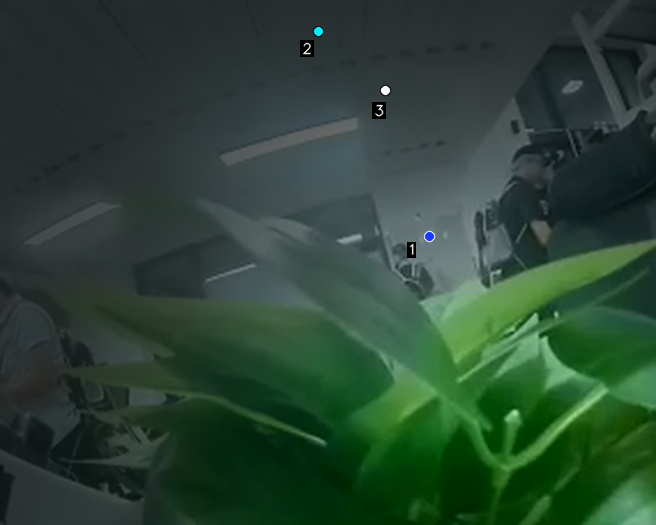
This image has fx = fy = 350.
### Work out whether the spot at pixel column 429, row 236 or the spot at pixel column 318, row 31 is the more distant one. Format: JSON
{"value": "spot at pixel column 429, row 236"}

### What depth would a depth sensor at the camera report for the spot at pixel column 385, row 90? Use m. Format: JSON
{"value_m": 3.55}

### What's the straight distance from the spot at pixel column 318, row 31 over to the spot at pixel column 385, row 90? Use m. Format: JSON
{"value_m": 1.17}

